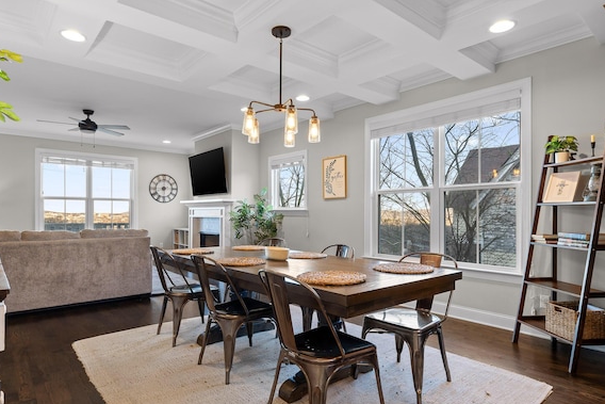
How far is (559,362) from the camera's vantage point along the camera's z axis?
2732 mm

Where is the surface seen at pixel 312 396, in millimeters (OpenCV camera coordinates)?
(47, 916, 1728)

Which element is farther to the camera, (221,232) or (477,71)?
(221,232)

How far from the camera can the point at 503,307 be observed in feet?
11.6

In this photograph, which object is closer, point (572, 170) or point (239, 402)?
point (239, 402)

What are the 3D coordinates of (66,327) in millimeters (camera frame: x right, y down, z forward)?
(-2230, 1188, 3402)

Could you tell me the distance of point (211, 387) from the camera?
2269 millimetres

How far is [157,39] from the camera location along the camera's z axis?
11.0 ft

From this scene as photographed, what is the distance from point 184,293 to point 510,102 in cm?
341

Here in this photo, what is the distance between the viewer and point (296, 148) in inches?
226

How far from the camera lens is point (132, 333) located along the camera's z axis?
3.25 meters

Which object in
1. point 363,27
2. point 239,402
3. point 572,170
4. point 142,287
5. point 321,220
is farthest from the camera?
point 321,220

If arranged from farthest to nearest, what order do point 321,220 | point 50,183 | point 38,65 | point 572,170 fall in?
point 50,183 → point 321,220 → point 38,65 → point 572,170

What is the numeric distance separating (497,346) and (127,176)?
296 inches

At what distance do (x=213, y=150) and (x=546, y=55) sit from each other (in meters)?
4.84

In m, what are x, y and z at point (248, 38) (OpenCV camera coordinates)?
(-0.43, -1.30, 2.96)

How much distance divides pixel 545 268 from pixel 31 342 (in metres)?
4.46

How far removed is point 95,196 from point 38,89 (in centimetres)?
345

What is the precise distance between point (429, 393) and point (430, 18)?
2598 mm

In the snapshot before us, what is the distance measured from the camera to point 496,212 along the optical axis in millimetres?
3693

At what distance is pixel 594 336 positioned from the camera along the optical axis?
2.73 m

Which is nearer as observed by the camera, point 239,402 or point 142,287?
point 239,402

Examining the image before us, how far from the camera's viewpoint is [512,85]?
3.51 metres
